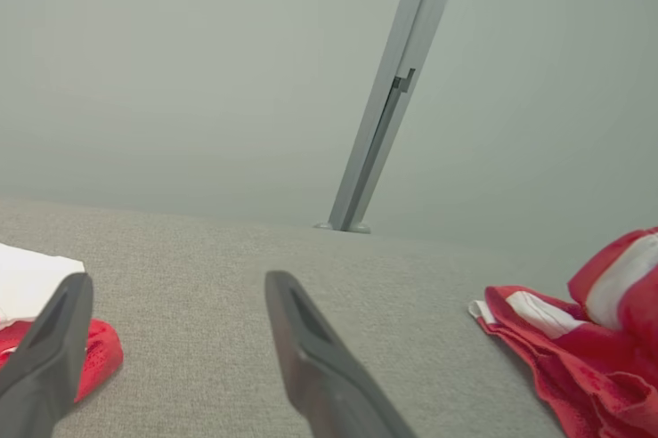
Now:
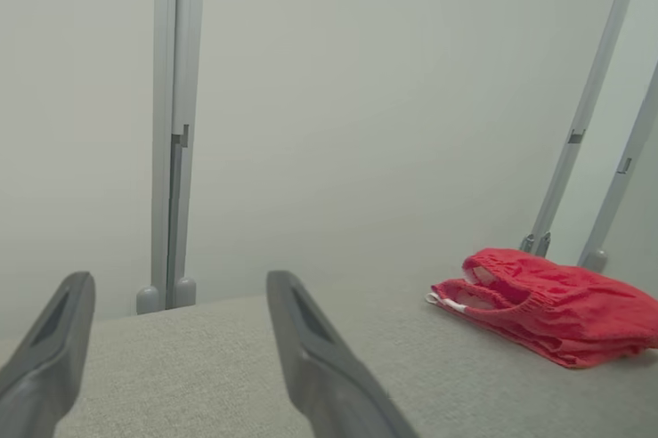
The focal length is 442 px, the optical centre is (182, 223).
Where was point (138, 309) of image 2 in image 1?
hidden
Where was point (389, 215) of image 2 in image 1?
[604, 215]
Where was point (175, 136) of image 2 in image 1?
[397, 79]
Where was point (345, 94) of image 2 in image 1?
[595, 69]
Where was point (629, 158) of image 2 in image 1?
out of view
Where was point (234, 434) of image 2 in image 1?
[444, 322]
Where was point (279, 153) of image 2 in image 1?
[498, 119]
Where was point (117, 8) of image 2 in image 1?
out of view
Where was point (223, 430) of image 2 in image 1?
[434, 317]
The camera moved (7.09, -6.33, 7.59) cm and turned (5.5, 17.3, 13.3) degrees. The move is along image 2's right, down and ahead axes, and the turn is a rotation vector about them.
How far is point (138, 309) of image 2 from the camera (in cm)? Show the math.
Match in image 1: hidden, so can't triangulate
Depth ≈ 74.1 cm
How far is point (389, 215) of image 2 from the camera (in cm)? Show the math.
Match in image 1: (604, 215)
Lens distortion: too large to triangulate
Depth ≈ 89.5 cm
